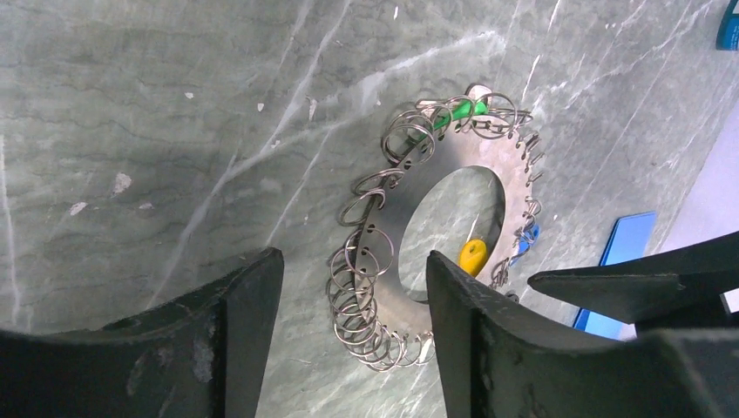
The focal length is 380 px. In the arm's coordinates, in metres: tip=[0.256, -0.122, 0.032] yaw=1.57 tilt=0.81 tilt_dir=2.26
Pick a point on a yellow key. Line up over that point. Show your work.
Yellow key: at (473, 254)
Spot straight below the gripper: (321, 234)
Offset right in the image ~ 0.112 m
Offset up in the image ~ -0.048 m
Image right, in the arm's axes = (cos(yaw), sin(yaw)) = (cos(1.57), sin(1.57)) = (0.001, 1.000)
Image up, in the arm's axes = (-sin(yaw), cos(yaw)) = (-1.000, 0.001)
Move = offset right * image right + offset up * image up = 0.112 * (0.001, 1.000) + (-0.048) * (-1.000, 0.001) = (0.048, 0.112) m
Goal = tip + move = (0.256, -0.122) + (0.048, 0.112) = (0.304, -0.010) m
Length of the move = sqrt(0.048**2 + 0.112**2) = 0.122 m
Lined up before the move (within 0.02 m)? 0.122 >= 0.02, so no
